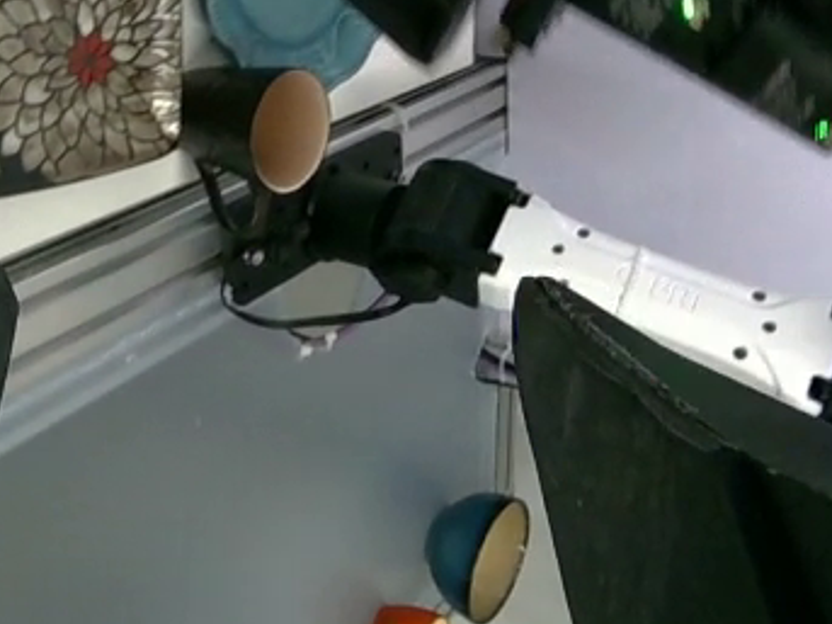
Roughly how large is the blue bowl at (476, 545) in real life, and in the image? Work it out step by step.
Real size ≈ 10.9 cm
Edges: (457, 611), (490, 494)
Size in the image = √((490 - 457)² + (611 - 494)²) = 122 px
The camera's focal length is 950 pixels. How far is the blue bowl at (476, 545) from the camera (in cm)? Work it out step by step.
Distance from the camera = focal length · real size / size in the image = 950 · 10.9 / 122 = 84.9 cm
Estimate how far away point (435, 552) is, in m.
0.90
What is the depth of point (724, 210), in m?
0.79
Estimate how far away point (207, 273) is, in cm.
60.4
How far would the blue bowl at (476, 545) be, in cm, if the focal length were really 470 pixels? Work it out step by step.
Distance from the camera = focal length · real size / size in the image = 470 · 10.9 / 122 = 42.0 cm
